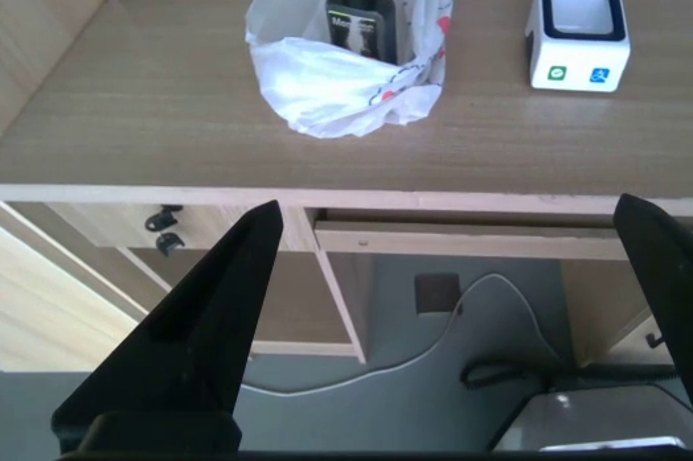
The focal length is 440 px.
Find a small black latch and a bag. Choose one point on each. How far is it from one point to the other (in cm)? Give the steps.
Small black latch: at (169, 242), depth ≈ 47.5 cm
Bag: at (336, 91), depth ≈ 40.6 cm
Difference across the image ≈ 24.0 cm
Depth difference = 47.5 - 40.6 = 6.9 cm
Total distance = √(difference across the image² + depth difference²) = √(24.0² + 6.9²) = 25.0 cm
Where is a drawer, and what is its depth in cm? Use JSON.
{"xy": [107, 222], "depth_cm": 49.4}
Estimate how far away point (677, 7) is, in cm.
58.6
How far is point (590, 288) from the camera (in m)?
0.932
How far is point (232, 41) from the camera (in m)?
0.540
